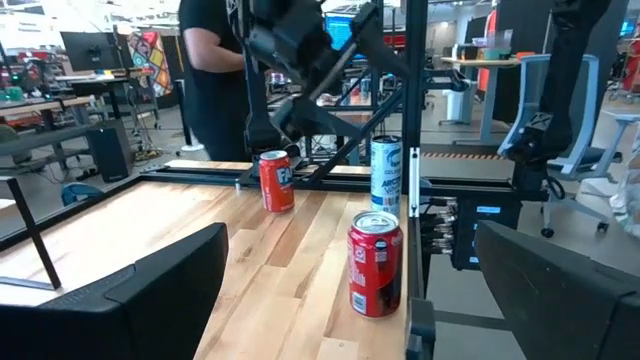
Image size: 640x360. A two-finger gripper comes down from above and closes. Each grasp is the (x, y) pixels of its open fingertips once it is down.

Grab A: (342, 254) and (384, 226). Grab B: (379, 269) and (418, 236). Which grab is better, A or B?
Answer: A

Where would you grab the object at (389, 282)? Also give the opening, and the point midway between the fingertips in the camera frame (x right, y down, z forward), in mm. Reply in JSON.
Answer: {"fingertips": [[339, 242], [411, 245]], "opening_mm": 85, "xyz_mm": [64, 73, 388]}

